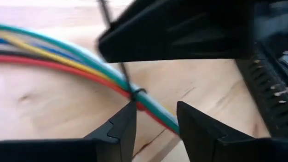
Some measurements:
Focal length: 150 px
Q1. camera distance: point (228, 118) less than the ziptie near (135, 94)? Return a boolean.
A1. false

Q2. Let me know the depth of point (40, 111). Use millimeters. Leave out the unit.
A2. 113

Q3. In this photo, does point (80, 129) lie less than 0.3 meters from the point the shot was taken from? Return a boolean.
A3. true

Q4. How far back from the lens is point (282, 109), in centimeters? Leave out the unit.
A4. 20.1

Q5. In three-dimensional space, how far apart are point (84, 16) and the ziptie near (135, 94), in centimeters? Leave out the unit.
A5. 13.3

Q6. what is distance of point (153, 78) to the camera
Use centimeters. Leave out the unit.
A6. 18.4

